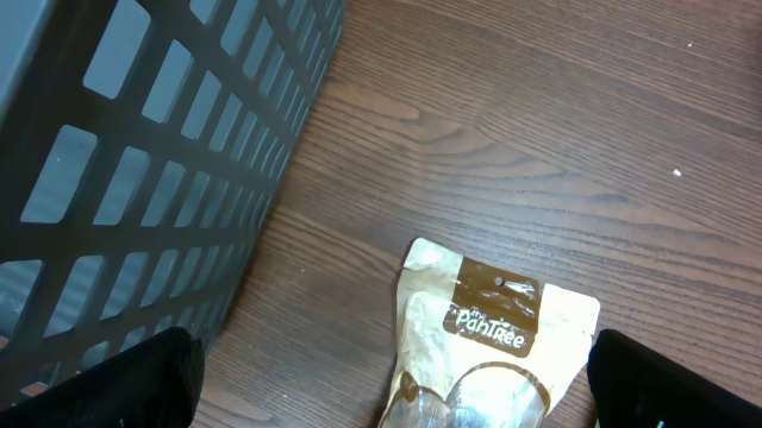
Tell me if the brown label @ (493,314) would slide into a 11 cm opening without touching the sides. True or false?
true
